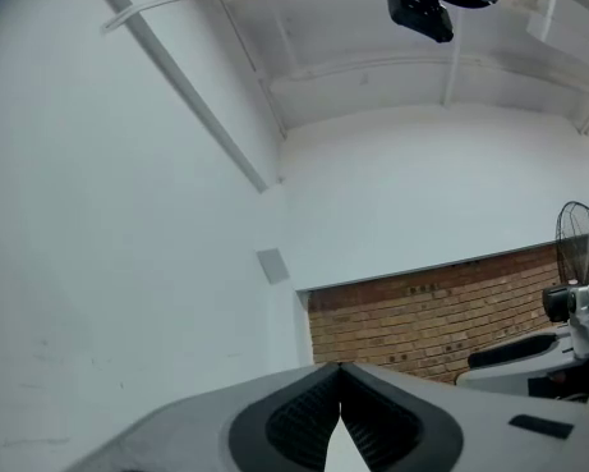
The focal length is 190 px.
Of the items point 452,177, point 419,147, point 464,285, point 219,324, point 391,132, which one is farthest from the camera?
point 391,132

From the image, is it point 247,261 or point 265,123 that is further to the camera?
point 265,123

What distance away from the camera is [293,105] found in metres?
1.845

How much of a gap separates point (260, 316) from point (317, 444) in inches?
41.25

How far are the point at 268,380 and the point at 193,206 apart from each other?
0.860m

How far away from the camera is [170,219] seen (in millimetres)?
678

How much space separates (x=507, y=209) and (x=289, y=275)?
5.357 feet

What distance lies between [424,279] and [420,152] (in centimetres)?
104.5

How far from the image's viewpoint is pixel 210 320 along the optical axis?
70.8 cm

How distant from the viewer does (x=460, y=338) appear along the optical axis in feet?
2.557

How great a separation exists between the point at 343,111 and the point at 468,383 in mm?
2306

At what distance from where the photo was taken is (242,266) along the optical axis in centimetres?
102.1

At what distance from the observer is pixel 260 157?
138.9cm

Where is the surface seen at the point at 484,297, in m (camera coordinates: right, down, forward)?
(1.209, 0.358, 0.815)

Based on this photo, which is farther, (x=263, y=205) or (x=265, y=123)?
(x=265, y=123)

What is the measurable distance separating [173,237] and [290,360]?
0.865 m

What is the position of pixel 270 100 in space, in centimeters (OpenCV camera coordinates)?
(-27.3, -130.3, 173.7)

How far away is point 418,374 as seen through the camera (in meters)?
0.793

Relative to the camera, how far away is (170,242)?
65.5 cm

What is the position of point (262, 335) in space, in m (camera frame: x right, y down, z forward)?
(-0.195, 0.545, 0.990)

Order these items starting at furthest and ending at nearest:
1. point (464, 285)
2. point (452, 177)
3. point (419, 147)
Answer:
point (419, 147)
point (452, 177)
point (464, 285)

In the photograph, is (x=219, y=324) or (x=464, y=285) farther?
(x=464, y=285)

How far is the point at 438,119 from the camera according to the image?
4.749ft
